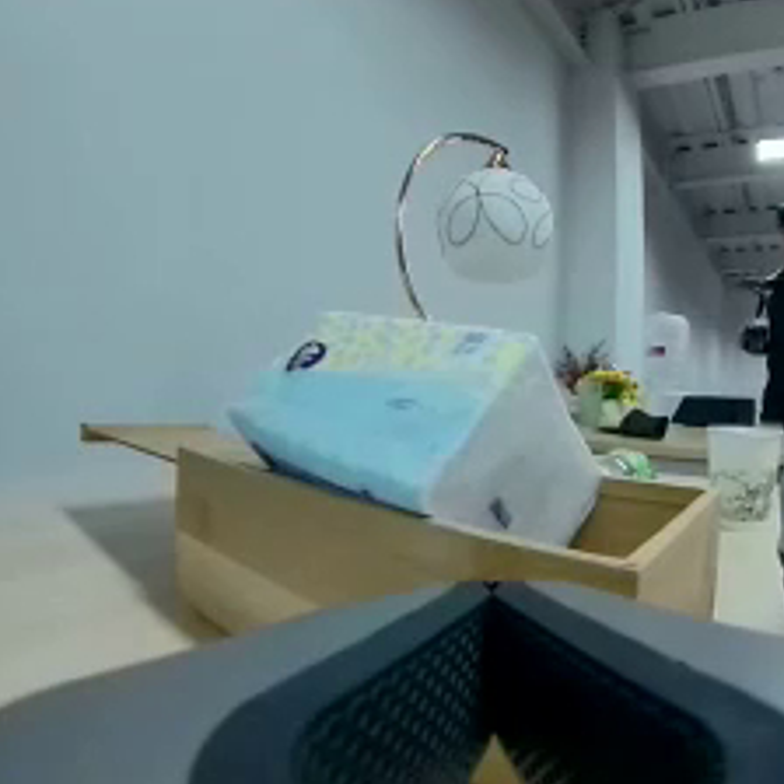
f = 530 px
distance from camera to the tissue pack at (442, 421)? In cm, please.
17.8 cm
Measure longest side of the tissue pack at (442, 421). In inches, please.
6.1 in
